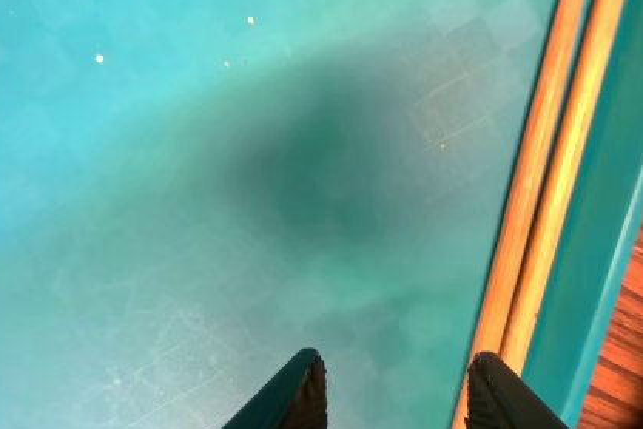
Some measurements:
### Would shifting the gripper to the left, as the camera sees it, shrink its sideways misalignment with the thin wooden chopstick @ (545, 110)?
no

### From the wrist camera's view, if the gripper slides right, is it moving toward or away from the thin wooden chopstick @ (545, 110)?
toward

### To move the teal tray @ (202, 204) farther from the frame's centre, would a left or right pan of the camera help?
right

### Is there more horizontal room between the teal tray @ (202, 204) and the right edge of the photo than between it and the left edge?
yes

